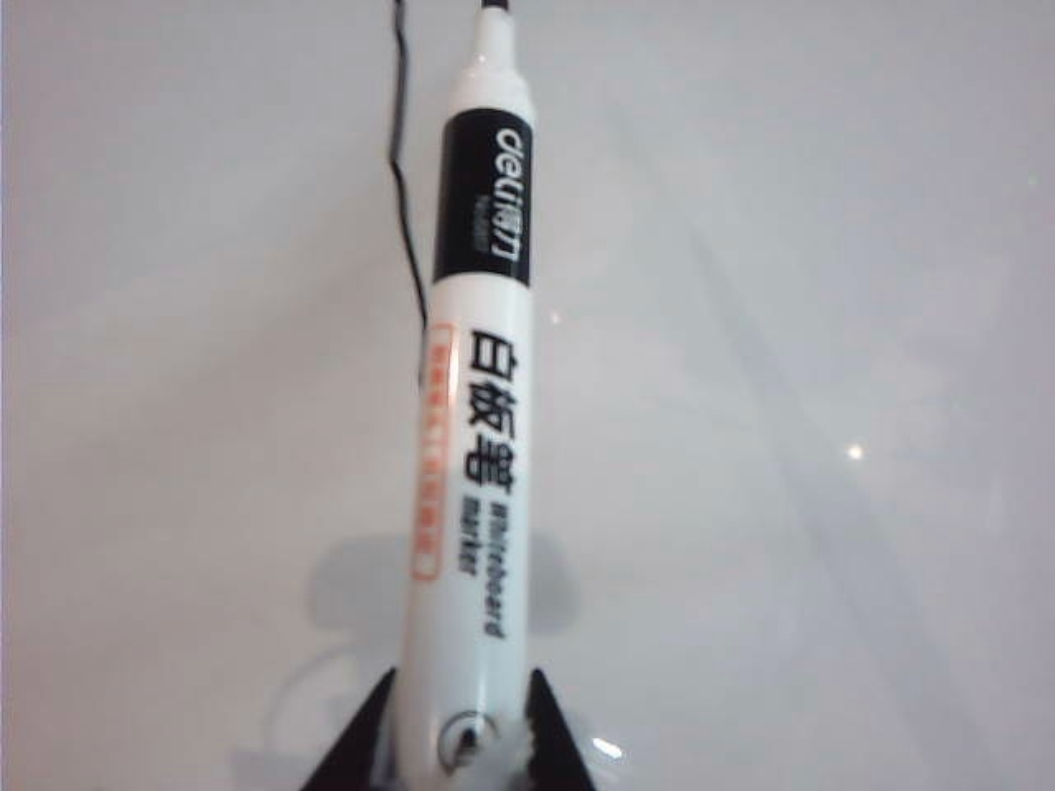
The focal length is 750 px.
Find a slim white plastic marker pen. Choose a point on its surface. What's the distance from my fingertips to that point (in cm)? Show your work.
Where the fingertips would meet: at (466, 684), depth ≈ 9.6 cm
Slim white plastic marker pen: at (464, 679), depth ≈ 8.4 cm
Forward = object depth - fingertip depth = 8.4 - 9.6 = -1.2 cm
Right of the fingertips ≈ 0.1 cm
Down from the fingertips ≈ -0.5 cm
Straight-line distance = sqrt(forward^2 + right^2 + down^2) = sqrt((-1.2)^2 + 0.1^2 + (-0.5)^2) = 1.3 cm
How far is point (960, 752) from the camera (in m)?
0.21
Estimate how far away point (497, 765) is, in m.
0.08
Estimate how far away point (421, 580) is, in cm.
9.0
